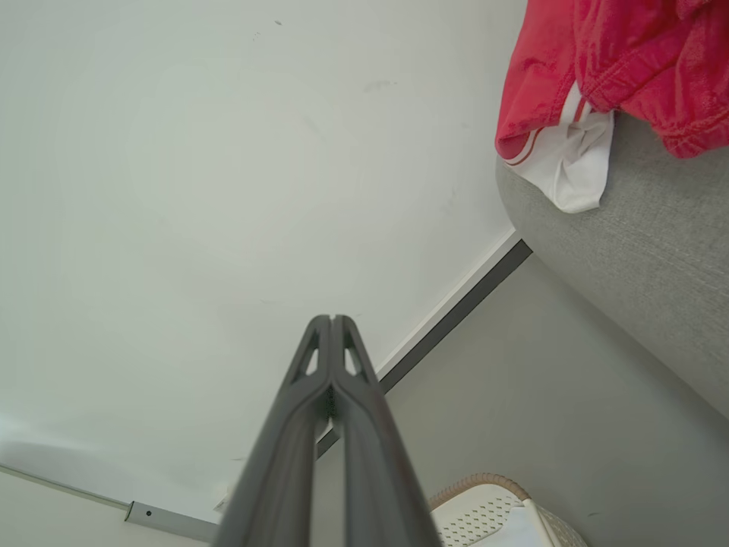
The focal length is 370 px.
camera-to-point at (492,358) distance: 27.6 inches.
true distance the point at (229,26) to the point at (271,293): 16.9 inches.
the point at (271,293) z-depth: 28.4 inches.
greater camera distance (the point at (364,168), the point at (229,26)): The point at (364,168).
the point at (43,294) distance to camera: 26.0 inches.
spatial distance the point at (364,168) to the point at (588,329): 17.1 inches.
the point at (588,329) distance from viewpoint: 23.0 inches.
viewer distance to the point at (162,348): 29.6 inches.
